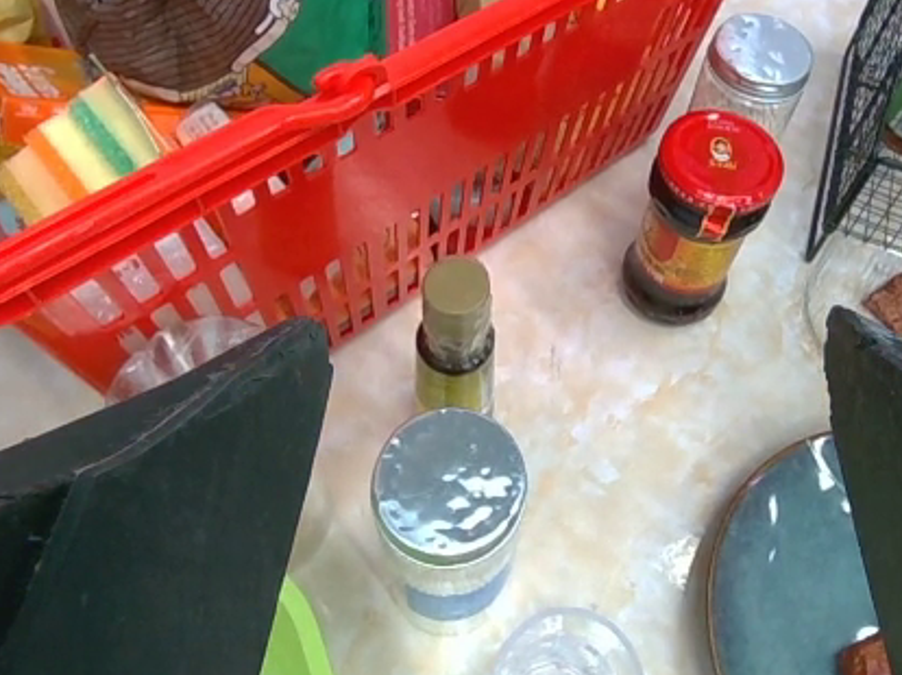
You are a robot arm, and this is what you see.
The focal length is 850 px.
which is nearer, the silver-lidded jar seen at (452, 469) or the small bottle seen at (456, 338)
silver-lidded jar
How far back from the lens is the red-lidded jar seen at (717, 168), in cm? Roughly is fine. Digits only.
44
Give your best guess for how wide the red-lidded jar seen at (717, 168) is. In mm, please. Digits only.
52
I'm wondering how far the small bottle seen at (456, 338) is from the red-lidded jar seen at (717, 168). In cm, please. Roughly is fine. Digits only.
16
